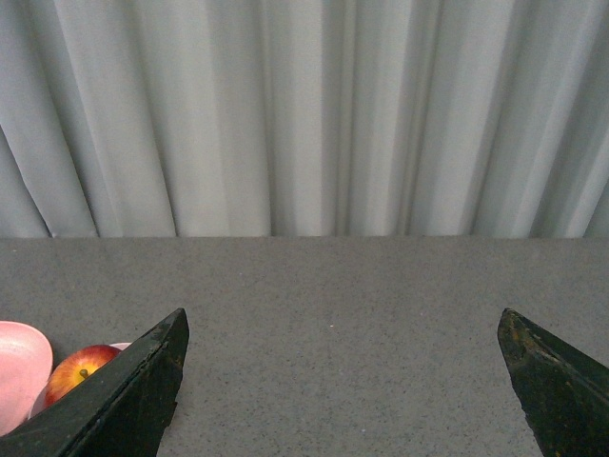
deeper object, pixel column 79, row 26 vs the apple at pixel column 81, row 367 - Pixel column 79, row 26
pixel column 305, row 241 depth estimate - 0.679 meters
pixel column 263, row 188 camera depth - 0.648 meters
